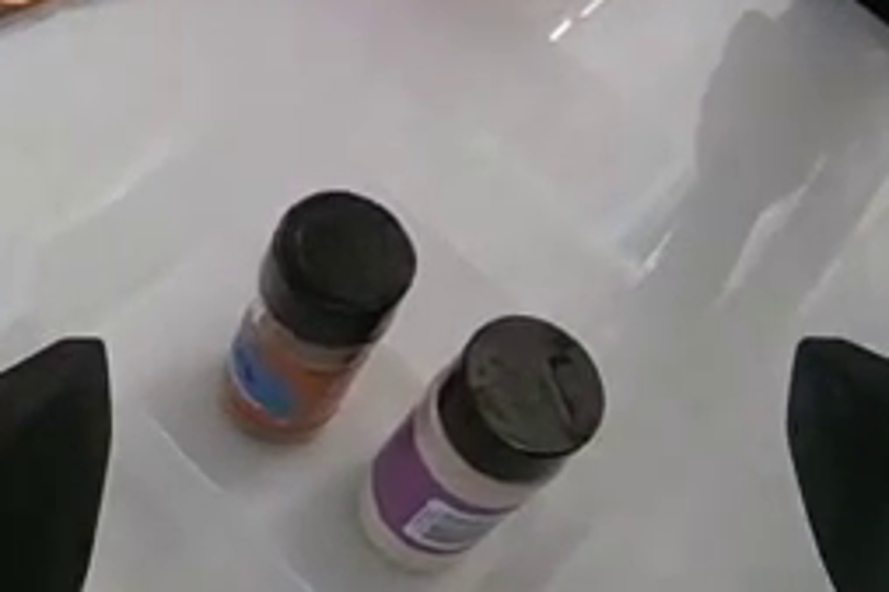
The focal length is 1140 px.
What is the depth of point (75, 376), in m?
0.096
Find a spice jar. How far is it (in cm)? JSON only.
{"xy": [502, 422], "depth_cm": 31.9}
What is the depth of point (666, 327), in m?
0.494
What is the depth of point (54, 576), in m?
0.091
